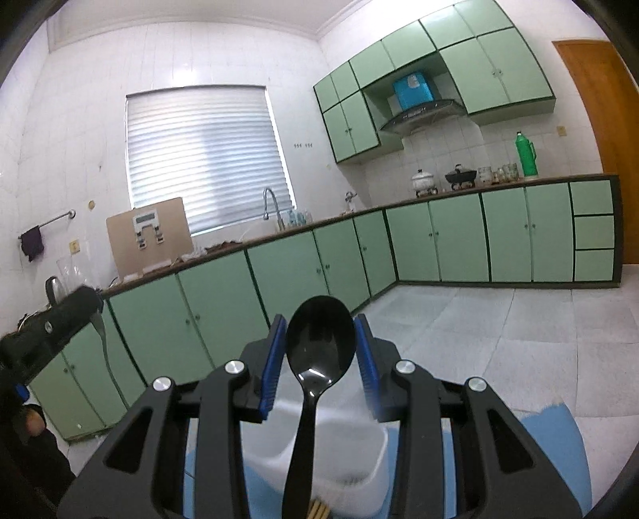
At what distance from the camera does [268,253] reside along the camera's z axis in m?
1.502

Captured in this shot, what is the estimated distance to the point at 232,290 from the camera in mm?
1364

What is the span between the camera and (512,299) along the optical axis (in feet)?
4.319

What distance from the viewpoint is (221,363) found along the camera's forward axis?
129.8 cm

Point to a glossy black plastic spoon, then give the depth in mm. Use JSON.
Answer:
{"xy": [320, 343], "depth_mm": 115}

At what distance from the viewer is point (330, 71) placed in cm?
260.2

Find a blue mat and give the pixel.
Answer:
(555, 447)

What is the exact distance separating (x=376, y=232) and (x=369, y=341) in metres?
2.137

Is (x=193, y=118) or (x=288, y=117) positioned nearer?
(x=193, y=118)

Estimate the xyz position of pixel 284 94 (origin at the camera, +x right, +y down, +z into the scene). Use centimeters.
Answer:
(-38.9, -182.8, 220.8)

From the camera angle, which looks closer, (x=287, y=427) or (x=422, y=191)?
(x=287, y=427)

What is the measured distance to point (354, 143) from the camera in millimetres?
2326

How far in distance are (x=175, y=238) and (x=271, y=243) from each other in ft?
2.068

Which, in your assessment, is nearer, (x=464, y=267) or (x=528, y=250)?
(x=528, y=250)

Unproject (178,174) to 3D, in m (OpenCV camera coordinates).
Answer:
(-1.132, -0.696, 1.638)

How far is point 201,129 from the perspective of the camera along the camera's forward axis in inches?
67.91

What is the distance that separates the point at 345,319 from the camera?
0.122 metres

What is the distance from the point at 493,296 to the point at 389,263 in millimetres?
1042

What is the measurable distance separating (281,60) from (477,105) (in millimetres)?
2237
